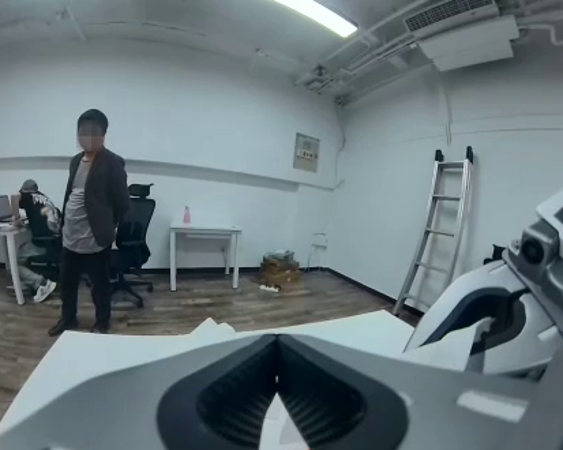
- point column 173, row 334 depth (from camera) (feet): 4.2
- depth reading for point column 319, row 92 (feet): 9.1
- depth at point column 394, row 284 (feet): 7.1
- farther one between point column 423, row 220 and point column 348, row 75: point column 348, row 75
